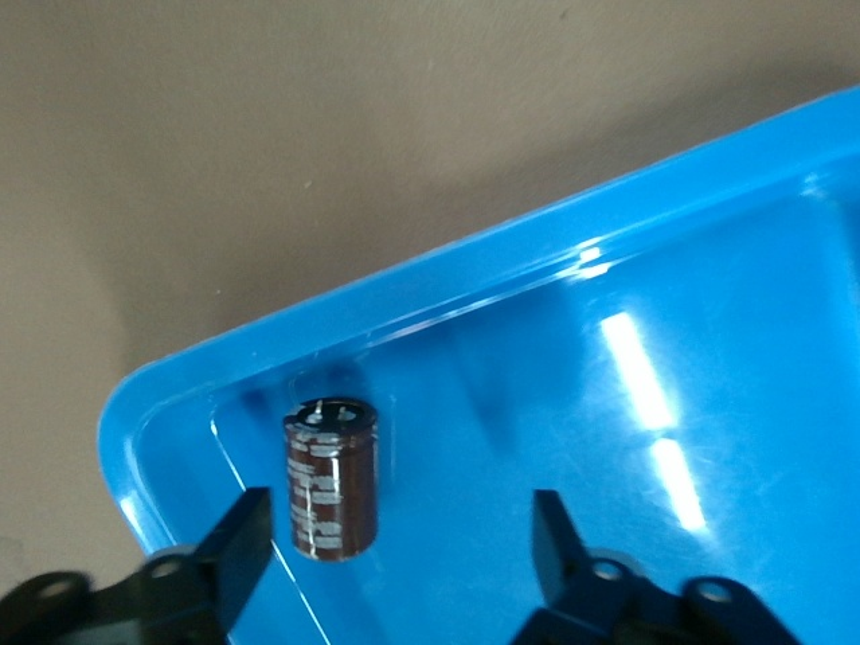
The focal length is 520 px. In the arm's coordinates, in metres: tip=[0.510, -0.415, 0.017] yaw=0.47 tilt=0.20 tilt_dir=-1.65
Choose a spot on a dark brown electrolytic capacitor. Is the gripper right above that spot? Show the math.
Dark brown electrolytic capacitor: pixel (329, 480)
Going straight down, the gripper lands at: (411, 489)
Offset right in the image ≈ -0.017 m
Offset up in the image ≈ 0.023 m
Image right, in the arm's axes = (cos(yaw), sin(yaw)) = (cos(0.47), sin(0.47)) = (0.892, 0.453)
Image up, in the arm's axes = (-sin(yaw), cos(yaw)) = (-0.453, 0.892)
Move = offset right × image right + offset up × image up = -0.017 × (0.892, 0.453) + 0.023 × (-0.453, 0.892) = (-0.026, 0.013) m
Target = tip + move = (0.510, -0.415) + (-0.026, 0.013) = (0.484, -0.402) m
Distance to move = √((-0.026)² + 0.013²) = 0.029 m
Lined up (within 0.02 m)? 0.029 ≥ 0.02, so no
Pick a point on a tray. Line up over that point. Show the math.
Tray: pixel (645, 269)
Going straight down, the gripper lands at: (411, 489)
Offset right in the image ≈ 0.073 m
Offset up in the image ≈ 0.078 m
Image right, in the arm's axes = (cos(yaw), sin(yaw)) = (cos(0.47), sin(0.47)) = (0.892, 0.453)
Image up, in the arm's axes = (-sin(yaw), cos(yaw)) = (-0.453, 0.892)
Move = offset right × image right + offset up × image up = 0.073 × (0.892, 0.453) + 0.078 × (-0.453, 0.892) = (0.030, 0.103) m
Target = tip + move = (0.510, -0.415) + (0.030, 0.103) = (0.540, -0.312) m
Distance to move = √(0.030² + 0.103²) = 0.107 m
Lined up already (within 0.02 m)? 0.107 ≥ 0.02, so no
